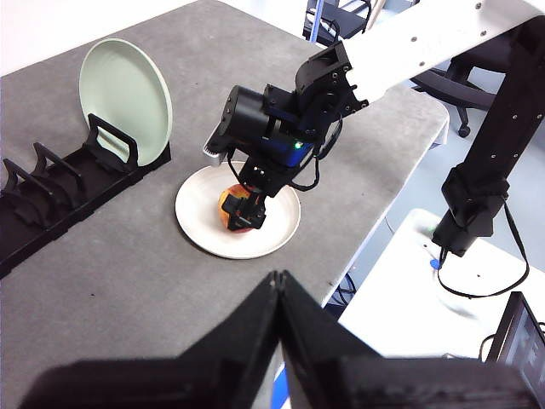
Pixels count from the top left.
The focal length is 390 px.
**Question:** Looking at this photo, what's the depth of the surface at (67, 215)?
**Answer:** around 566 mm

**Question:** Relative to the camera, is the surface at (528, 109) nearer than the surface at (199, 209)? Write 1 for yes and 0 for no.
**Answer:** 1

**Question:** What's the distance between the surface at (312, 100) and the surface at (197, 112)?
**Answer:** around 453 mm

**Question:** What's the camera depth reading for the surface at (311, 95)?
**Answer:** around 393 mm

